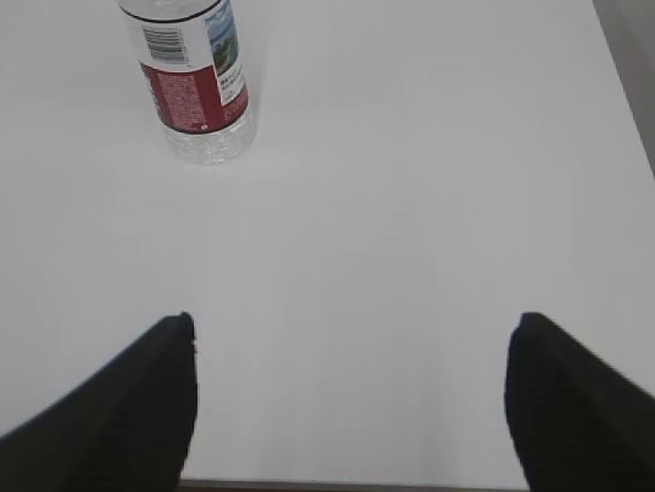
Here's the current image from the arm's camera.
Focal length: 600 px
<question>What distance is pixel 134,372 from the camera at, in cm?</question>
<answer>9.4</answer>
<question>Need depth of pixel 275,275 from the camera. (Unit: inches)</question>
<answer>15.4</answer>
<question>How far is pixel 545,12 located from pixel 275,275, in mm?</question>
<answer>359</answer>
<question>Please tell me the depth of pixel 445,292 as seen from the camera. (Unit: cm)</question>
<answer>38.3</answer>
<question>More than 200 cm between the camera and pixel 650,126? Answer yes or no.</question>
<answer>no</answer>
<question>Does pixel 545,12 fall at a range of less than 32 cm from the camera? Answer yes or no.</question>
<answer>no</answer>
